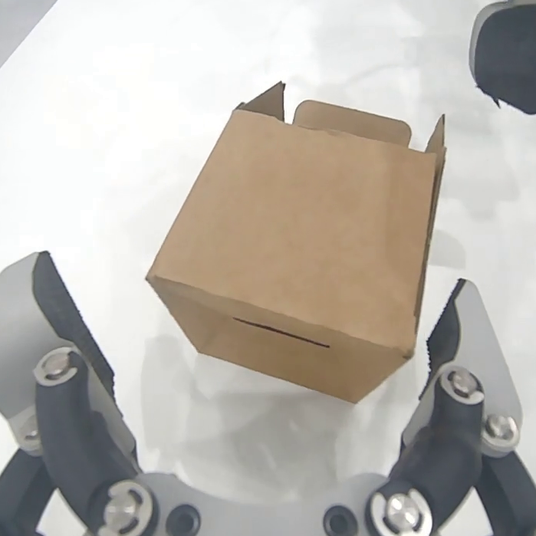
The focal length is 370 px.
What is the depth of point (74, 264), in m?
0.21
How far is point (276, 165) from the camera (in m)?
0.12
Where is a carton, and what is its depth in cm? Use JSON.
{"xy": [304, 252], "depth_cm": 10.8}
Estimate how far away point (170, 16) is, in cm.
32.9
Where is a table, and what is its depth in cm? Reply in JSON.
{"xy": [258, 9], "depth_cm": 33.0}
